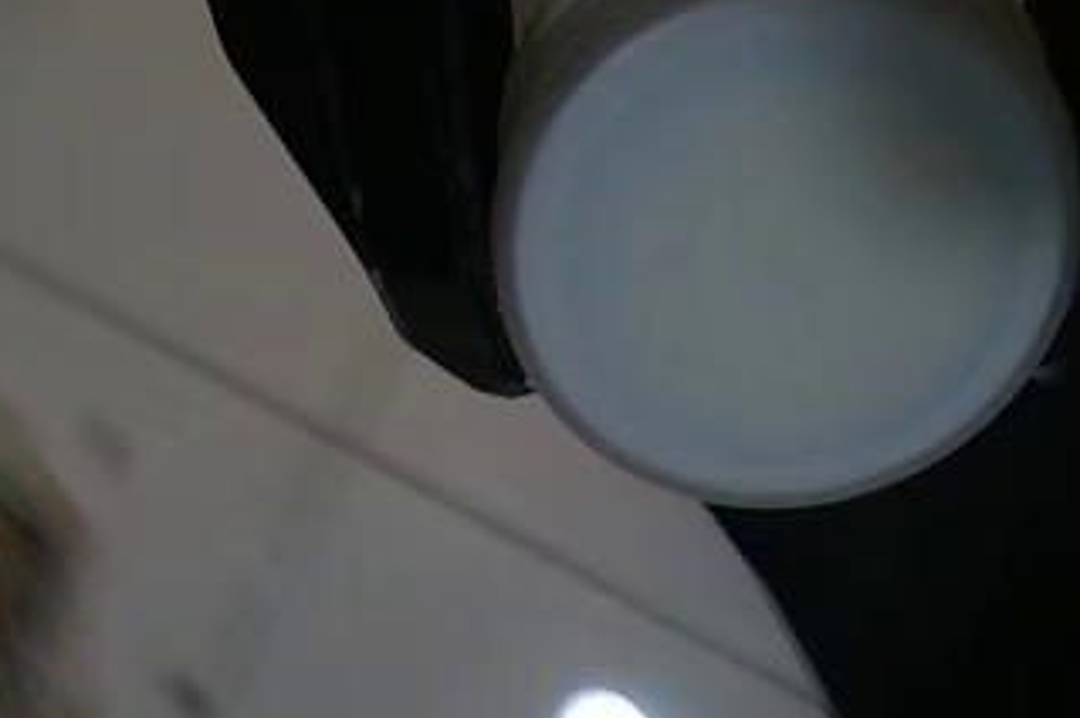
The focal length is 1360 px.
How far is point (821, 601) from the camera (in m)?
0.705
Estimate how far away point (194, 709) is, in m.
0.751
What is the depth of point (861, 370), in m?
0.081
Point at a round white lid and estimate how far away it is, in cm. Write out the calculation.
Pixel: (787, 228)
Opposite edges: (502, 242), (1078, 242)
Size in pixels = 1078 - 502 = 576 px
True size ≈ 3.2 cm
Depth = focal length * true size / size in pixels = 1360 * 3.2 / 576 = 7.6 cm
